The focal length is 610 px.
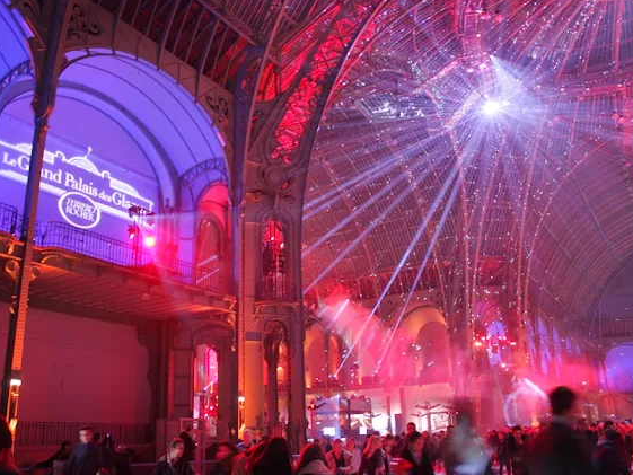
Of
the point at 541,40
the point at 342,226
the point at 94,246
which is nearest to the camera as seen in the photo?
the point at 94,246

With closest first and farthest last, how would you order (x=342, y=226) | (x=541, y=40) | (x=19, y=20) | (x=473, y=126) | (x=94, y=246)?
1. (x=19, y=20)
2. (x=94, y=246)
3. (x=541, y=40)
4. (x=473, y=126)
5. (x=342, y=226)

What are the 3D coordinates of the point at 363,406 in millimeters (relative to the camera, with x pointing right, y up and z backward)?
(2664, -9540, -34615)

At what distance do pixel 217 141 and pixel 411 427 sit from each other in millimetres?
14842

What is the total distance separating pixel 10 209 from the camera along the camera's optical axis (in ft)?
57.1

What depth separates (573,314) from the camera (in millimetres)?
59782

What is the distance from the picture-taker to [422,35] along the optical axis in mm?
29208

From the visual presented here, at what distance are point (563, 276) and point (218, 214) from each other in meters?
40.0

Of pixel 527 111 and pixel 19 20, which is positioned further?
pixel 527 111

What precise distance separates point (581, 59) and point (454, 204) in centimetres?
1218

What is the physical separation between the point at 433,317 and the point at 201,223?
27.2 m

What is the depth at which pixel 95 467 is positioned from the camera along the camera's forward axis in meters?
7.84

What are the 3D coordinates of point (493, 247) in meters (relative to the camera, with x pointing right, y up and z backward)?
(12.43, -0.71, -43.38)

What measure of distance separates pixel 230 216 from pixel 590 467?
18.7 m

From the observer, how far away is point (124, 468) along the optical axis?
31.6 ft

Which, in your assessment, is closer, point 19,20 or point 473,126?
point 19,20

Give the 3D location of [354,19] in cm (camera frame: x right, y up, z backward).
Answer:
(136, 777, -2190)

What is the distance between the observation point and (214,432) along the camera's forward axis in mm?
25380

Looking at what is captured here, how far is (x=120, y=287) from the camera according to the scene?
18.0 meters

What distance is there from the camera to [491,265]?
4379cm

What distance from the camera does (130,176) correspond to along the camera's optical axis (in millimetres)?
22216

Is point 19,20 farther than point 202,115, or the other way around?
point 202,115

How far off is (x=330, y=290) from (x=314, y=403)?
50.0 feet
